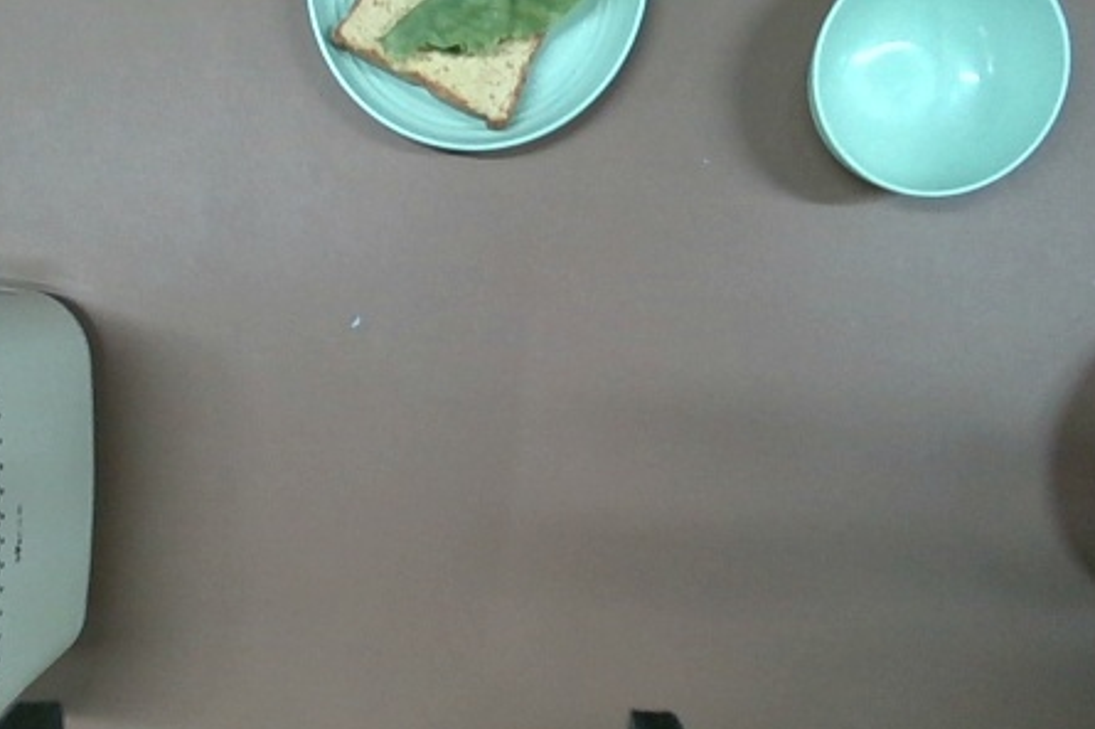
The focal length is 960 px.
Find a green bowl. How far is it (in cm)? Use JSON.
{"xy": [943, 52], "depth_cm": 54.6}
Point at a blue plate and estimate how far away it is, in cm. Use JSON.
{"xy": [586, 48], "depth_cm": 56.6}
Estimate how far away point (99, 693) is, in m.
0.648
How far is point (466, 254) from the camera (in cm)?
59.4
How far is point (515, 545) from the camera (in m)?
0.615
